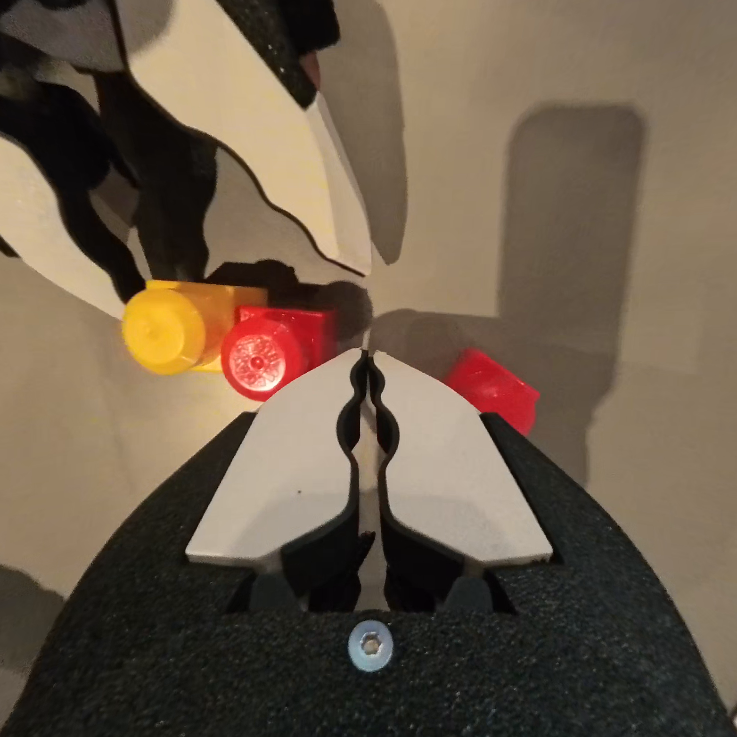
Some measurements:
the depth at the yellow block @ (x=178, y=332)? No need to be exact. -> 12 centimeters
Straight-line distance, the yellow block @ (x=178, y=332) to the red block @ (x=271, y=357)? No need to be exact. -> 3 centimeters
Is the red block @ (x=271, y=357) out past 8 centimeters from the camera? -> Yes
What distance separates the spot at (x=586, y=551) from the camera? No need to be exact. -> 6 centimeters
